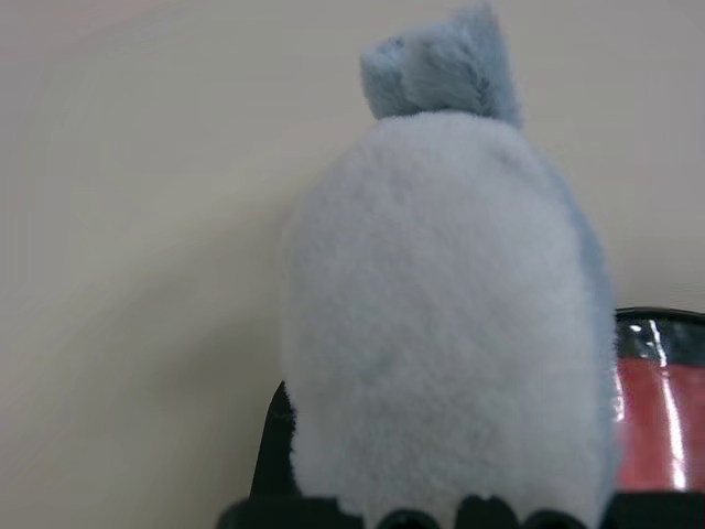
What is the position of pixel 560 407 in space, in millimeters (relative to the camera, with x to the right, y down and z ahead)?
(30, 20, 62)

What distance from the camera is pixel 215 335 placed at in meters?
0.18

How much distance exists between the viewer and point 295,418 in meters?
0.08

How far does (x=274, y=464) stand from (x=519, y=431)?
0.08 m

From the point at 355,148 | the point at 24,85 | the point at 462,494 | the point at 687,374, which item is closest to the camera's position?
the point at 462,494

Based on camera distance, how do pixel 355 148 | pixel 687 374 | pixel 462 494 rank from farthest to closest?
pixel 687 374 → pixel 355 148 → pixel 462 494

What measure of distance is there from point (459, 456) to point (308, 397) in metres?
0.03

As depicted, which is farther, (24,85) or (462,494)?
(24,85)

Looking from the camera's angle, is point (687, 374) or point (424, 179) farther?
point (687, 374)

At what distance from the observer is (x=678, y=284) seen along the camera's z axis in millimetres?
189

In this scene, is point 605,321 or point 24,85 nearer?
point 605,321

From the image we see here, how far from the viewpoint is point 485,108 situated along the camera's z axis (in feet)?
0.27

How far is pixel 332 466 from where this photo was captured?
0.07 m

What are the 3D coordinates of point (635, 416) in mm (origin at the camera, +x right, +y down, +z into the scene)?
(100, 53, 152)

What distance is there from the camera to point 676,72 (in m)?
0.26

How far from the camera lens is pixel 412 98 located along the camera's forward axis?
0.09 metres

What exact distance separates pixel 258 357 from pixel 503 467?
0.13 meters

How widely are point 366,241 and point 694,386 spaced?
0.502ft

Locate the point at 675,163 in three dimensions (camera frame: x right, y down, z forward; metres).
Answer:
(0.168, -0.054, 0.223)

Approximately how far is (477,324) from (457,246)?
1.3 centimetres

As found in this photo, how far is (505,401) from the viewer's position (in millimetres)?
64

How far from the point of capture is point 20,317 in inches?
7.44
